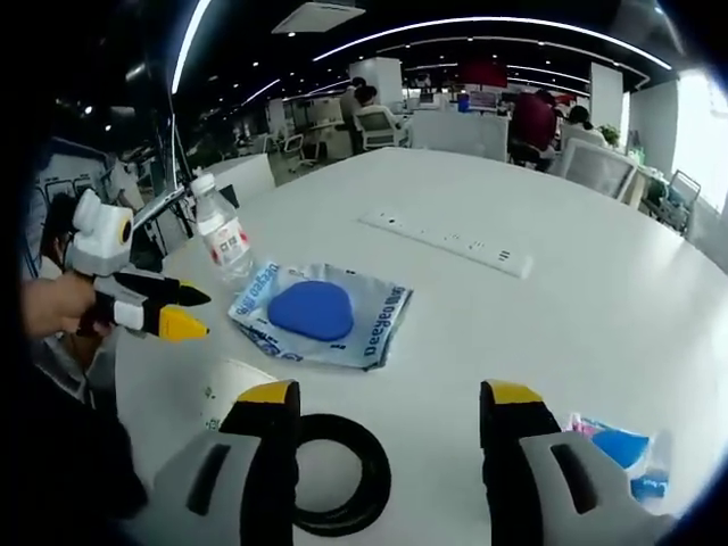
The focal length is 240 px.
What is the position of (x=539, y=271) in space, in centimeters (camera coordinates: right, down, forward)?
(23.3, -0.9, 30.1)

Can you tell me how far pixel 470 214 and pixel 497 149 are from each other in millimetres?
747

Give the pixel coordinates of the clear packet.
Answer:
(324, 322)

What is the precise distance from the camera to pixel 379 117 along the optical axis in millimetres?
2193

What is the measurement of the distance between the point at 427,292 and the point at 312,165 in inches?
168.01

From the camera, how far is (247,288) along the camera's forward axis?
288 millimetres

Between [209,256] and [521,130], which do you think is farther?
[521,130]

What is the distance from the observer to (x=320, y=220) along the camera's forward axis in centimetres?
47.9

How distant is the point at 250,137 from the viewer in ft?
13.38

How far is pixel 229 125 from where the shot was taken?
11.804 ft

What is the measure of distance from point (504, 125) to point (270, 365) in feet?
3.90

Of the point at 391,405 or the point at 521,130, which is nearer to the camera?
the point at 391,405

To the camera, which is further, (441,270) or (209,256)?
(209,256)

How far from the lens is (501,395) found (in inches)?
3.41

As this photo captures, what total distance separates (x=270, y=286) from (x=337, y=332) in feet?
0.43

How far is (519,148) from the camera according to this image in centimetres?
160.4

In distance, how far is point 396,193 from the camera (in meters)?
0.54

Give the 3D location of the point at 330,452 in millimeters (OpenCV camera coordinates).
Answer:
(-43, 147, 160)
